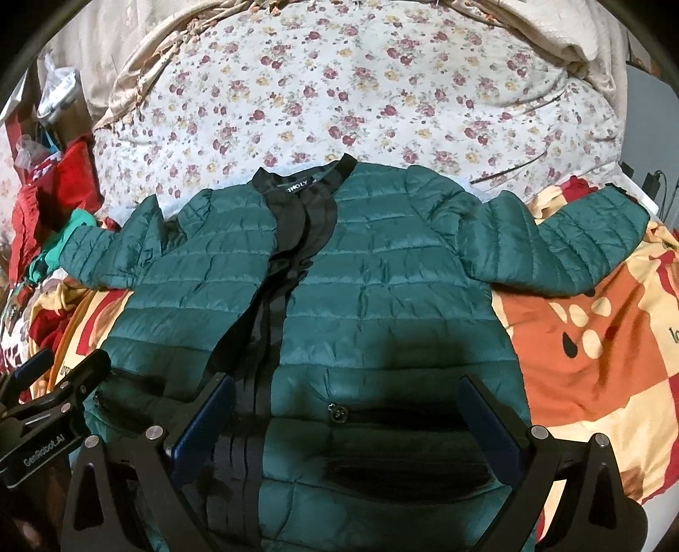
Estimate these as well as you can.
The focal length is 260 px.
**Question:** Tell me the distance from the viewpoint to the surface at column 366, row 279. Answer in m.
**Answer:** 0.26 metres.

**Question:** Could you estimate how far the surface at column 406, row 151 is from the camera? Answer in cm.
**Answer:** 40 centimetres.

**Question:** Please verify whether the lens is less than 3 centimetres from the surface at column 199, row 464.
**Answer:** No.

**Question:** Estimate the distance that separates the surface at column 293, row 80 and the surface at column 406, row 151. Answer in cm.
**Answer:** 26 centimetres.

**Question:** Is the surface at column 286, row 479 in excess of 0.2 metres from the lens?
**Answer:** No.

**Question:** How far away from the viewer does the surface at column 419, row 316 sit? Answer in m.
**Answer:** 0.22 metres.

